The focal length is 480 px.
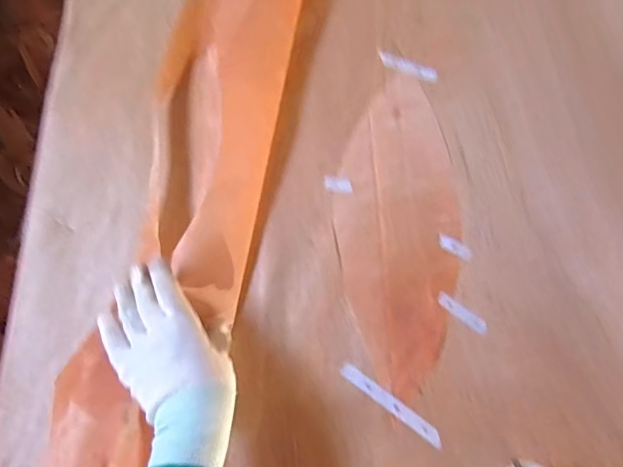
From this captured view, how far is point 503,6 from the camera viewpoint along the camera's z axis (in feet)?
2.126

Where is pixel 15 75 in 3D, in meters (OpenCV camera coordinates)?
(-0.967, -0.517, 1.558)

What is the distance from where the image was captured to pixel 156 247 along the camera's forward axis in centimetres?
48.0

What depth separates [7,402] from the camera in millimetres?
461

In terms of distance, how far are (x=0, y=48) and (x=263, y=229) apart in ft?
4.866

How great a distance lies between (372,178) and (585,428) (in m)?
0.331

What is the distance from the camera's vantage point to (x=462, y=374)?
495 mm

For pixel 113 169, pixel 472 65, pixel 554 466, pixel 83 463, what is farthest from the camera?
pixel 472 65

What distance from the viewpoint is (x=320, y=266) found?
0.514 metres

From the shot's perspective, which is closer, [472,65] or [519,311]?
[519,311]

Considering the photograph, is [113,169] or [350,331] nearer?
[350,331]

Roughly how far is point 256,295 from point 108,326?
14.3 cm

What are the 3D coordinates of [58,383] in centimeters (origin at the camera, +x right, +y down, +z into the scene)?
(-24.5, 14.5, 46.2)

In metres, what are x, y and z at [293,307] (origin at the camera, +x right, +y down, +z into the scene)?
(-0.019, 0.076, 0.497)

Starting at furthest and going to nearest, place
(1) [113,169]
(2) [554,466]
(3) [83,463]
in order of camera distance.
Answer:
(1) [113,169], (2) [554,466], (3) [83,463]

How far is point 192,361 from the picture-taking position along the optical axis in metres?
0.391

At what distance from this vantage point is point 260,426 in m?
0.460

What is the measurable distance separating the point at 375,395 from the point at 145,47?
0.503 m

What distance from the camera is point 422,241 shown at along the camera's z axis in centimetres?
53.6

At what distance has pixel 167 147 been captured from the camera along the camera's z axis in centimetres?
55.2

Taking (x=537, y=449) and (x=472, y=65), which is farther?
(x=472, y=65)

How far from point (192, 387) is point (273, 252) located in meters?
0.174

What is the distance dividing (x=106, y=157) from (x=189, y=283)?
0.198 metres
